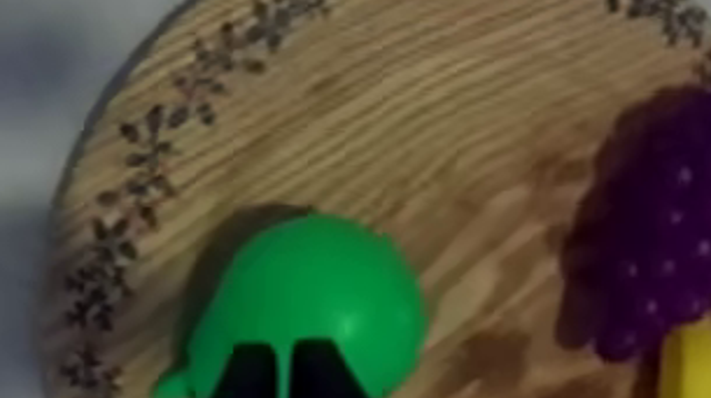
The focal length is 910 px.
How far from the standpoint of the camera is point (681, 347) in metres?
0.351

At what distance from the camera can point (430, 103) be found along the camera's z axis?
0.345 m

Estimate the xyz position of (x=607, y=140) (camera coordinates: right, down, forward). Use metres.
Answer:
(0.104, -0.024, 0.362)

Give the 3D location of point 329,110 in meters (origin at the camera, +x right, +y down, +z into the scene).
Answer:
(-0.009, -0.033, 0.336)

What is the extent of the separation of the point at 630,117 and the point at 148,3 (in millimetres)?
198

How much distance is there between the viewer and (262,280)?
0.289 metres

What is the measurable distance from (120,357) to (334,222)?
95 mm

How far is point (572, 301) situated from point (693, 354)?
2.22 inches

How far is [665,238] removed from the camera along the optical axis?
0.325 m

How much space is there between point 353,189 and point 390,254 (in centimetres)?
4.8

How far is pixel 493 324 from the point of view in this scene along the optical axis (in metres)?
0.356

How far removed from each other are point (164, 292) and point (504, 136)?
0.144 m

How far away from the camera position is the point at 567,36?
35.2 centimetres

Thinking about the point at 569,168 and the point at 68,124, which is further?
the point at 569,168

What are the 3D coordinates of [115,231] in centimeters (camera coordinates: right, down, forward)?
(-8.5, 1.2, 31.5)

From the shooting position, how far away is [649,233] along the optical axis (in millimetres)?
327

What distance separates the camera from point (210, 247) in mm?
327

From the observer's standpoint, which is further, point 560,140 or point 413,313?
point 560,140

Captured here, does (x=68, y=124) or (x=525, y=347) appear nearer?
(x=68, y=124)

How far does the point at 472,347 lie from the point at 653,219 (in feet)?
0.289

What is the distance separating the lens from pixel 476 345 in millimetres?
355
